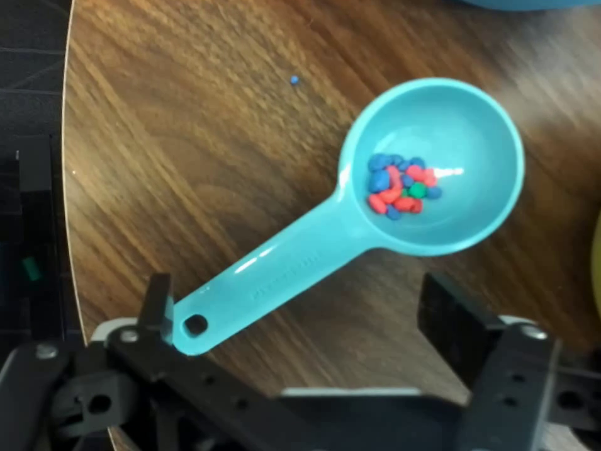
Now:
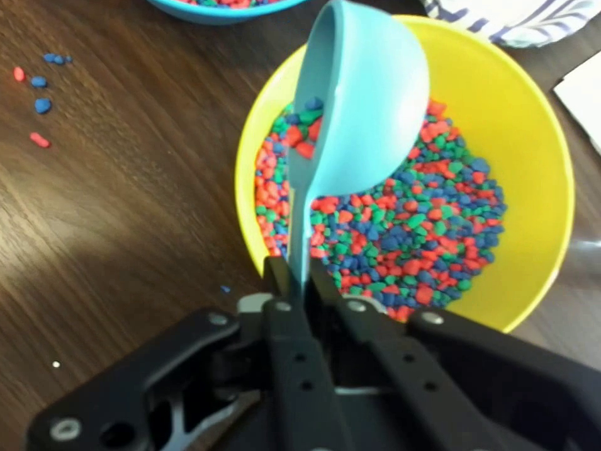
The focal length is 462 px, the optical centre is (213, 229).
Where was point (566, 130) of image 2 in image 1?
out of view
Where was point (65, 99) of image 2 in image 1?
[301, 121]
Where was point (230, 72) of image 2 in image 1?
[526, 79]
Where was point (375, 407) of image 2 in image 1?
on the gripper
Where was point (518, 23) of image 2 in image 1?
out of view
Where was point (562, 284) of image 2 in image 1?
out of view
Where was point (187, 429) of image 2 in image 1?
on the gripper
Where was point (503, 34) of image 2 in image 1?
out of view
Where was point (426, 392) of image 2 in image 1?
on the gripper
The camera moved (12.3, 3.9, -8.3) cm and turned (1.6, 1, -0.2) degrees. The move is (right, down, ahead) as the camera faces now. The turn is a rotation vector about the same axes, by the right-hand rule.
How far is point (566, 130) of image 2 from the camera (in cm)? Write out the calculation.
Match in image 1: out of view, so can't triangulate
Depth ≈ 29.8 cm
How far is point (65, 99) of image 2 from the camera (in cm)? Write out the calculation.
Match in image 1: (301, 121)
Lens distortion: small
Without the rotation = (301, 121) rotated by (-1.6, -1, 0.2) degrees = (293, 135)
Parallax in x = 293 - 65 = 228 px
Pixels from centre = 293 - 213 = 80 px
Depth = (focal length · move right - pixels from centre · move ahead) / parallax = (462 · 12.3 - 80 · (-8.3)) / 228 = (5682.6 - (-664)) / 228 = 6346.6 / 228 = 27.8 cm
